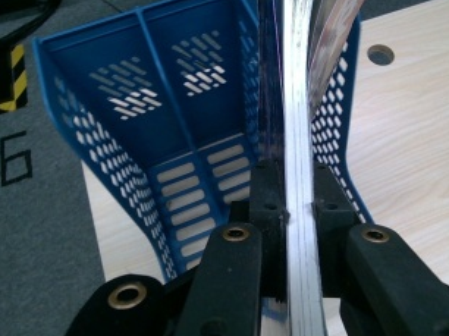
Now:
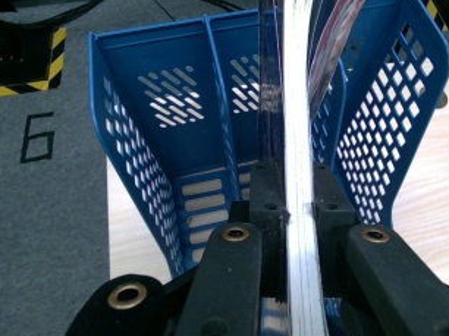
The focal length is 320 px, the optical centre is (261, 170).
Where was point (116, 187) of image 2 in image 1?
[94, 185]
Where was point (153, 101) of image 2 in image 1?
[109, 96]
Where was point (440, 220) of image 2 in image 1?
[399, 166]
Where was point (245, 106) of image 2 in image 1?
[198, 88]
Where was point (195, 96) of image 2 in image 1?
[148, 84]
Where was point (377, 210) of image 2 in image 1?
[336, 164]
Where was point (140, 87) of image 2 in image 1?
[93, 83]
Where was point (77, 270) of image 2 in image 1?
[77, 279]
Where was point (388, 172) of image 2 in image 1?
[336, 127]
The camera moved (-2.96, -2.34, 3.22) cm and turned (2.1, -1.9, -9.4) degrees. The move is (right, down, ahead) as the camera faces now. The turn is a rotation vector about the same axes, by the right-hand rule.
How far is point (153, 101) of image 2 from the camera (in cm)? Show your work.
Same point in image 1: (109, 96)
Lens distortion: small
Without the rotation = (109, 96) rotated by (-2.1, 1.9, 9.4) degrees = (136, 87)
Disparity in x = 136 - 153 = -17 px
Pixels from centre = 136 - 261 = -125 px
Depth = (focal length · move right - pixels from centre · move ahead) / disparity = (320 · (-2.96) - (-125) · 3.22) / (-17) = (-947.2 - (-402.5)) / (-17) = -544.7 / (-17) = 32.0 cm
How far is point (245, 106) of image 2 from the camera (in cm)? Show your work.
Same point in image 1: (198, 88)
Lens distortion: small
Without the rotation = (198, 88) rotated by (-2.1, 1.9, 9.4) degrees = (222, 93)
Disparity in x = 222 - 245 = -23 px
Pixels from centre = 222 - 261 = -39 px
Depth = (focal length · move right - pixels from centre · move ahead) / disparity = (320 · (-2.96) - (-39) · 3.22) / (-23) = (-947.2 - (-125.58)) / (-23) = -821.62 / (-23) = 35.7 cm
